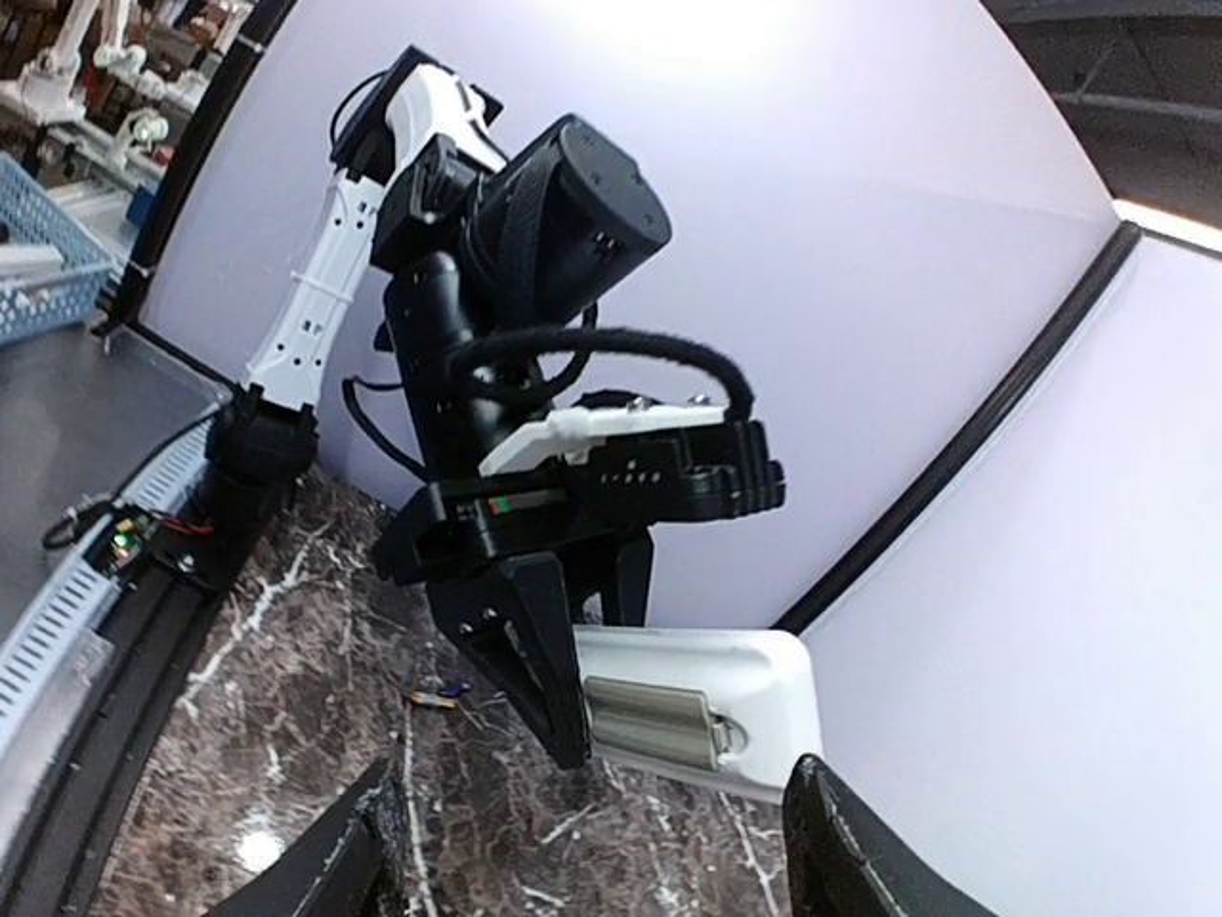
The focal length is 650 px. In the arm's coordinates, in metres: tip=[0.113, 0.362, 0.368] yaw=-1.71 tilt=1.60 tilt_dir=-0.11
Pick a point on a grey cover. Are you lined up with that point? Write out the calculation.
Grey cover: at (648, 715)
Where the gripper would land if it went straight down: below the image
Gap right in the image ≈ 0.046 m
Gap up in the image ≈ 0.070 m
Image right, in the arm's axes = (cos(yaw), sin(yaw)) = (cos(-1.71), sin(-1.71)) = (-0.139, -0.990)
Image up, in the arm's axes = (-sin(yaw), cos(yaw)) = (0.990, -0.139)
Move = gap right · image right + gap up · image up = 0.046 · (-0.139, -0.990) + 0.070 · (0.990, -0.139) = (0.063, -0.055) m
Target = tip + move = (0.113, 0.362) + (0.063, -0.055) = (0.176, 0.307) m
Distance to move = √(0.063² + (-0.055)²) = 0.084 m
Lined up (within 0.02 m)? 0.084 ≥ 0.02, so no
